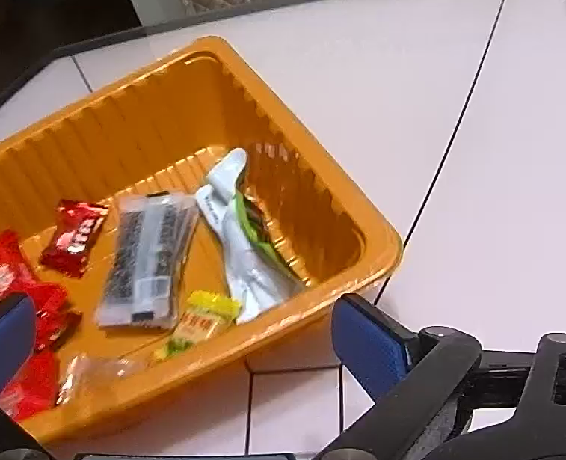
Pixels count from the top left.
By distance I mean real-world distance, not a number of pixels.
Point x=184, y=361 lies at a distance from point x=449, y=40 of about 32.0 centimetres.
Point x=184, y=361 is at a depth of 21.2 centimetres.
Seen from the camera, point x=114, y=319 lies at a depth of 28.6 centimetres.
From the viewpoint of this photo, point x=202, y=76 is 34.8 centimetres away.
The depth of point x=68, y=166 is 34.6 centimetres.
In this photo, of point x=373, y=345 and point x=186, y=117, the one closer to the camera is point x=373, y=345.
